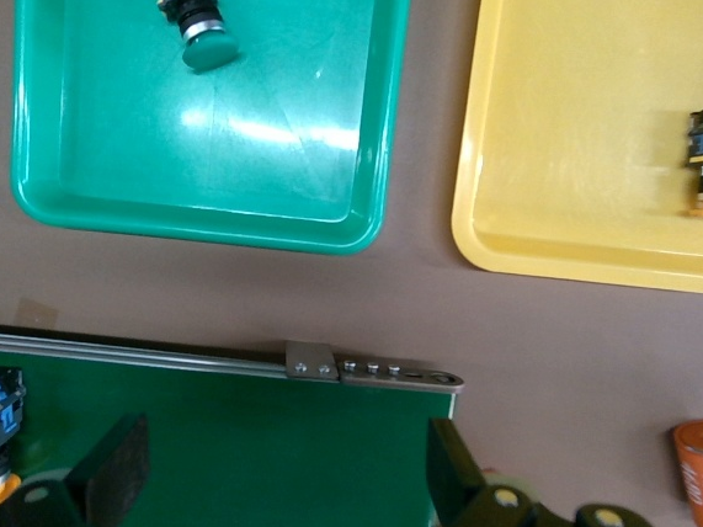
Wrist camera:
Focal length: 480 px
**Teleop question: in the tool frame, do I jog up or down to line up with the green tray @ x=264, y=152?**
up

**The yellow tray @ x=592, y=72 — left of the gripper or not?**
No

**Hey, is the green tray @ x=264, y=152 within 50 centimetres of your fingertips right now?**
Yes

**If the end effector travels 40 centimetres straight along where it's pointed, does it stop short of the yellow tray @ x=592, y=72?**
No

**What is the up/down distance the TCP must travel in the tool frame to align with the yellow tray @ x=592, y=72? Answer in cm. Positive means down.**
-17

